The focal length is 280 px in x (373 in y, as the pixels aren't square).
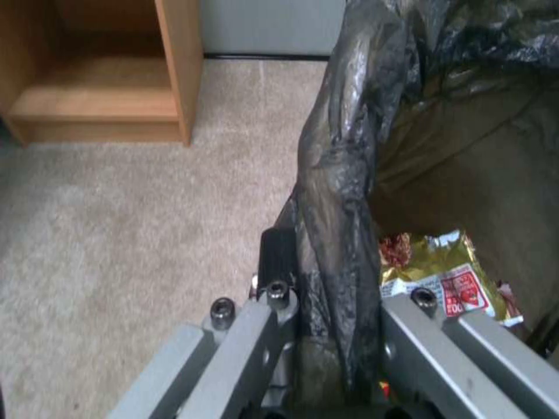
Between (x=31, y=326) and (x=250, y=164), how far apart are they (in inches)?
19.99

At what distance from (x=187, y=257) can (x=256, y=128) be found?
1.157ft

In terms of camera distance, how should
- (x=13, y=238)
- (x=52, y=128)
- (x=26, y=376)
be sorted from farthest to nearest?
(x=52, y=128) → (x=13, y=238) → (x=26, y=376)

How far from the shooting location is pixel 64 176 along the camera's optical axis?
0.695m

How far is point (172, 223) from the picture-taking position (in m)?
0.649

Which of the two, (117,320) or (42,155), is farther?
(42,155)

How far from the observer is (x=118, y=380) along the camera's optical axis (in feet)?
1.597

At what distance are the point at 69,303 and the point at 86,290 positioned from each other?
0.107ft

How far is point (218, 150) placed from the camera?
0.769 m

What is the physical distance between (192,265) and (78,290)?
221 millimetres

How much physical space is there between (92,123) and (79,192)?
0.144 metres

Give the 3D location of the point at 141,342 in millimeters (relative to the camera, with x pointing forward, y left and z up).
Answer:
(519, 254, -183)

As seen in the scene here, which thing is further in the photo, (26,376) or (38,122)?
(38,122)

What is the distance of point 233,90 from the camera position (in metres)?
0.903

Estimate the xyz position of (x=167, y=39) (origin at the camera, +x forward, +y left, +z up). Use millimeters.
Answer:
(621, 245, 279)

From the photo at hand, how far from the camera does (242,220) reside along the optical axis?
25.91 inches

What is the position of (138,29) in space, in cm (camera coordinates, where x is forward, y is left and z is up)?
(89.9, 44.9, 42.8)

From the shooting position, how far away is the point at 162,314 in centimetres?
54.6

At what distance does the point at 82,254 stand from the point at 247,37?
68.8cm

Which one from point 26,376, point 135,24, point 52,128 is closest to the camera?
point 26,376

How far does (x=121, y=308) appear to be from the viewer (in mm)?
547

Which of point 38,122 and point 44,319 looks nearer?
point 44,319

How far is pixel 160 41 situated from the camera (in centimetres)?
89.0
